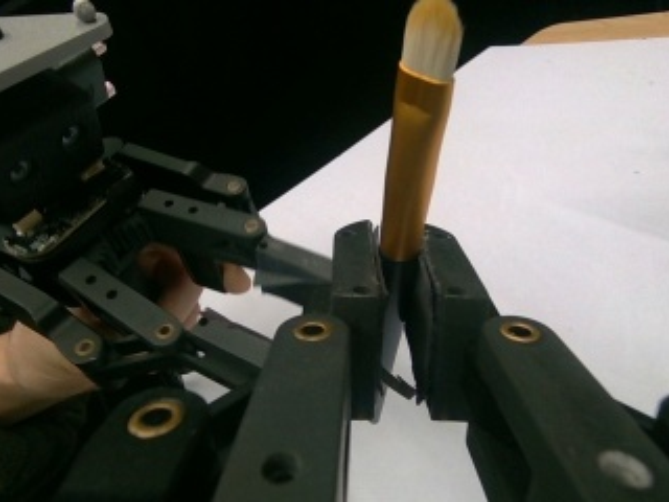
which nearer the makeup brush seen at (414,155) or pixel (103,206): the makeup brush seen at (414,155)
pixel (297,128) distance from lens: 109.9 cm
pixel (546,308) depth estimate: 23.4 cm
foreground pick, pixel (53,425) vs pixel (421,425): pixel (421,425)
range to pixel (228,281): 20.7 cm
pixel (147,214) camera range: 17.8 cm
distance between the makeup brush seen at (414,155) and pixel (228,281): 14.5 cm
